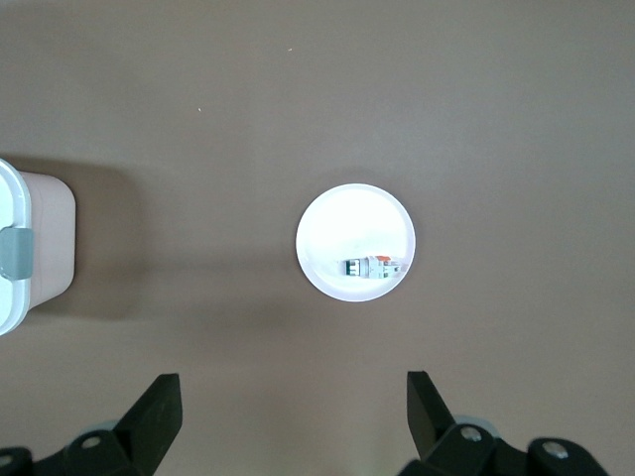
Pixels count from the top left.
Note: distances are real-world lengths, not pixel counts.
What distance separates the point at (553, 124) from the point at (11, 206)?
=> Around 75.7 centimetres.
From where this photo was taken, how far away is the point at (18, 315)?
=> Around 49.0 centimetres.
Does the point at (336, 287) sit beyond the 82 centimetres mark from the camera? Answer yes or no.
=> No.
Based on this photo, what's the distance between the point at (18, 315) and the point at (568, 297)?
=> Around 79.8 centimetres.
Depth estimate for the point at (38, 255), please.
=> Around 51.4 centimetres.
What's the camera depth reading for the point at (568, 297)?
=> Around 61.2 centimetres.
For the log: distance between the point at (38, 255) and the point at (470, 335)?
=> Around 65.1 centimetres.
